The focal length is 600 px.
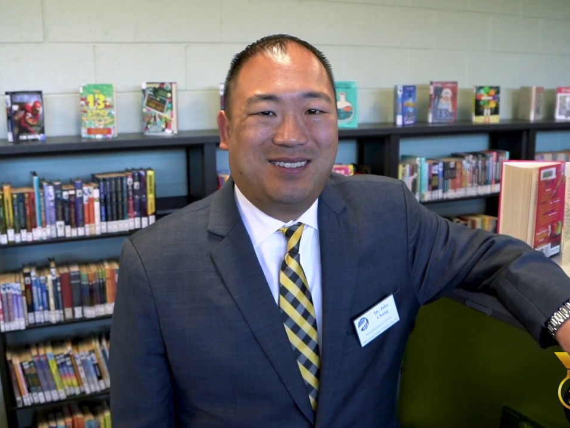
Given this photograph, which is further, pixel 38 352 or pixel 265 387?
pixel 38 352

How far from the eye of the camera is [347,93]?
3247 mm

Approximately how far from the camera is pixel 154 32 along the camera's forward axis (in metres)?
3.02

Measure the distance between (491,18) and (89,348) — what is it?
3195mm

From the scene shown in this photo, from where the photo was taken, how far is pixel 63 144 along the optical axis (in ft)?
8.55

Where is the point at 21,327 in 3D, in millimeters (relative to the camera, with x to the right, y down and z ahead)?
(-1190, 510, 2711)

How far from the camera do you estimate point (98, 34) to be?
9.57ft

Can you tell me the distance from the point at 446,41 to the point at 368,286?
2.85 m

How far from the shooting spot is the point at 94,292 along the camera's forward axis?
2818 millimetres

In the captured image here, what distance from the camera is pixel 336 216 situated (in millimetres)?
1452

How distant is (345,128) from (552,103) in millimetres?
2017

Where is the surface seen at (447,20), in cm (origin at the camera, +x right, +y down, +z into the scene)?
(103, -123, 379)

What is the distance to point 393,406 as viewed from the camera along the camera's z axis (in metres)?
1.48

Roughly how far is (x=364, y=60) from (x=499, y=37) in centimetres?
109

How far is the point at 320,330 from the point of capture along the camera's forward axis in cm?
136

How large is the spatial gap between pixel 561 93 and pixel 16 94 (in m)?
3.33

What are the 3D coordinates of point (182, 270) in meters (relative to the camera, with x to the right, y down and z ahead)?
(-0.22, 0.12, 1.31)

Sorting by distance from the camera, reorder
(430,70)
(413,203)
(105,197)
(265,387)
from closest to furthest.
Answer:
(265,387)
(413,203)
(105,197)
(430,70)

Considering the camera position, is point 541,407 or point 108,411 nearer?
point 541,407

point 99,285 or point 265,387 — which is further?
point 99,285

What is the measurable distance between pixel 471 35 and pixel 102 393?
308cm

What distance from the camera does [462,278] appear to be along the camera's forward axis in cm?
143

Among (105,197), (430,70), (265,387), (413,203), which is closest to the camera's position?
(265,387)
